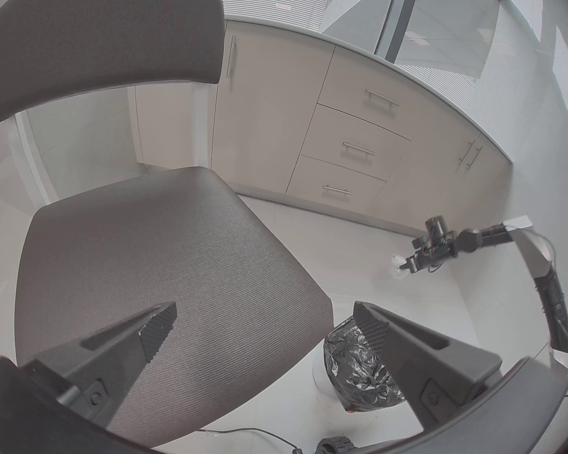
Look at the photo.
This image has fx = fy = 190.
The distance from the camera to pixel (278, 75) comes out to 553 mm.
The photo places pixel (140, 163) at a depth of 812 mm.
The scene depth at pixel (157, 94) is 562 mm.
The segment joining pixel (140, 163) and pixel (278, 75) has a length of 823 mm.
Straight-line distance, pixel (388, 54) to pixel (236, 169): 1080 mm.
